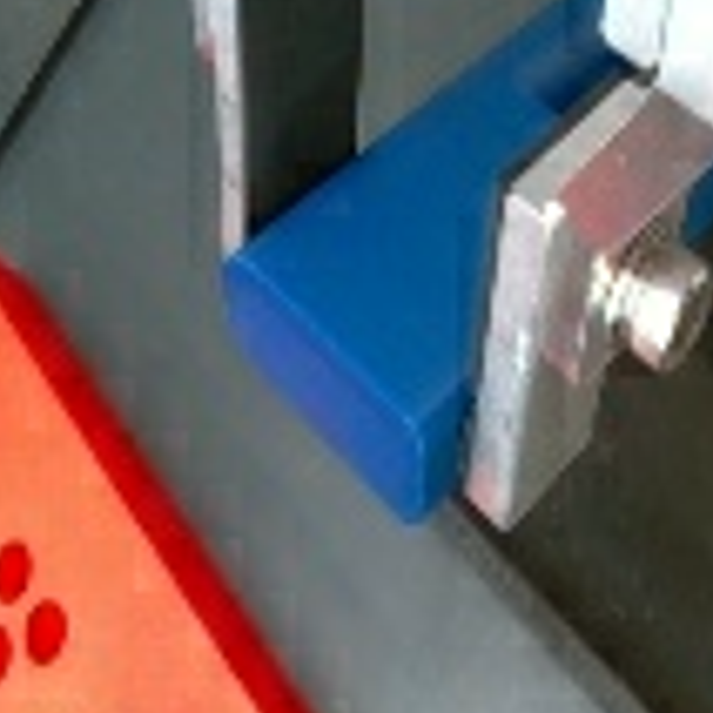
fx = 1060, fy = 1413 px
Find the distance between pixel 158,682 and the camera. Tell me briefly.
The z-distance from the camera to pixel 158,682 is 292 mm.
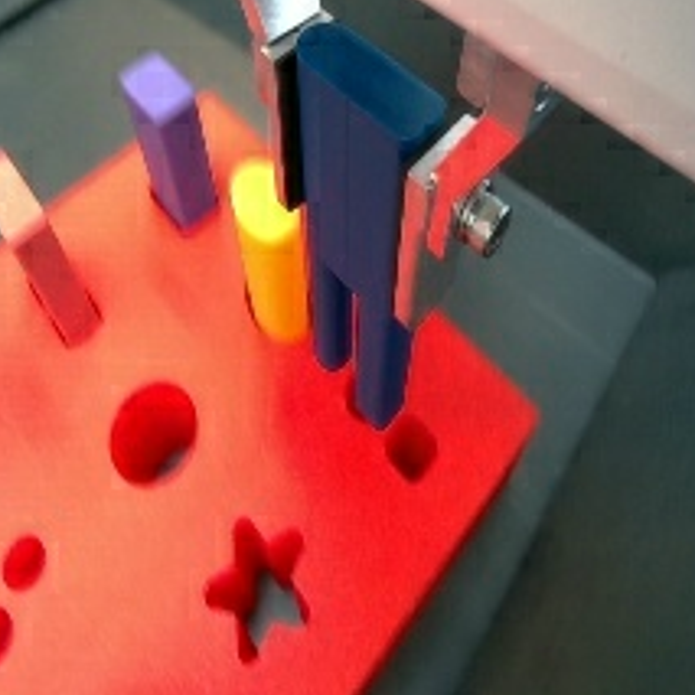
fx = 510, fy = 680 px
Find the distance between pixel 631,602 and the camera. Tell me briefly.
The z-distance from the camera to pixel 631,602 is 185 mm.
